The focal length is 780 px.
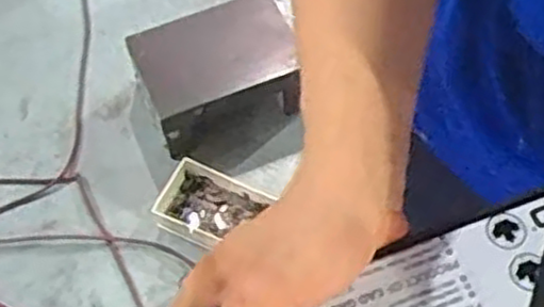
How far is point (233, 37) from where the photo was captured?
1.455 metres

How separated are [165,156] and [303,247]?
115.3 cm

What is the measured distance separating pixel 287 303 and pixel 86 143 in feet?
4.028

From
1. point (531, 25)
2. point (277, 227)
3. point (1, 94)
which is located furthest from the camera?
point (1, 94)

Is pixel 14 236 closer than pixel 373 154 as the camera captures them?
No

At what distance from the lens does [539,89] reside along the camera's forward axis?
17.71 inches

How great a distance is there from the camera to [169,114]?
135.8 centimetres

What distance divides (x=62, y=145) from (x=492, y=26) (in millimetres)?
1127

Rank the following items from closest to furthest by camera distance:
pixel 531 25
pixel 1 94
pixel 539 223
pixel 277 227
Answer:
pixel 277 227 < pixel 539 223 < pixel 531 25 < pixel 1 94

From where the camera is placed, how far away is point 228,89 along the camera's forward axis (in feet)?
4.593

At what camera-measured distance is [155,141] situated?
1444mm

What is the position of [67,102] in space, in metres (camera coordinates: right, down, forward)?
(-0.397, -0.098, 1.515)

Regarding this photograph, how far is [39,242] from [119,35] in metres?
0.469

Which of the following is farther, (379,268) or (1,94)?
(1,94)

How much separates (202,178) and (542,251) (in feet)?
3.491

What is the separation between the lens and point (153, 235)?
1378 millimetres

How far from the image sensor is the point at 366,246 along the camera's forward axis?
330mm

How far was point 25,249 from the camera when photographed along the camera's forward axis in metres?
1.381

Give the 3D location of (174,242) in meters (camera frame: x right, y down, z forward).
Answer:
(-0.171, 0.155, 1.349)

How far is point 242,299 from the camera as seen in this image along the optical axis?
307 millimetres

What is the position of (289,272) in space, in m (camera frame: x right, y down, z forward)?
(0.007, 0.047, 0.308)

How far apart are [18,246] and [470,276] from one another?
1180 millimetres

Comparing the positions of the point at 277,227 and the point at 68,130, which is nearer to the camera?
the point at 277,227
